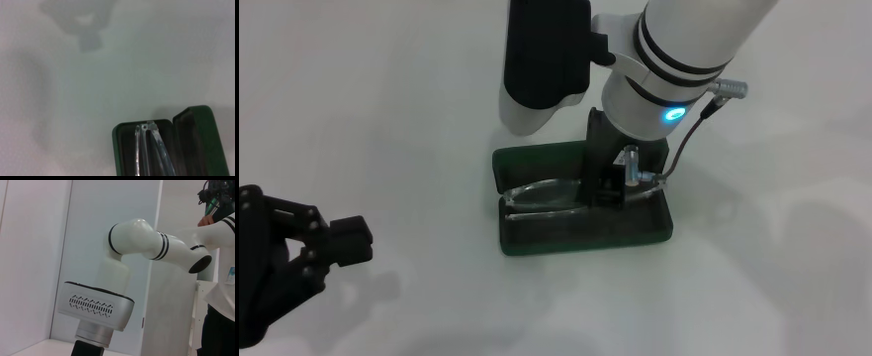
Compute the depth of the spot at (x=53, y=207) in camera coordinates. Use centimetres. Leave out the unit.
87.6
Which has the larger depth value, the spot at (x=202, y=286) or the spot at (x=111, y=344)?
spot at (x=202, y=286)
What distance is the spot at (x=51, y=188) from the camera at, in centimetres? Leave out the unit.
85.4
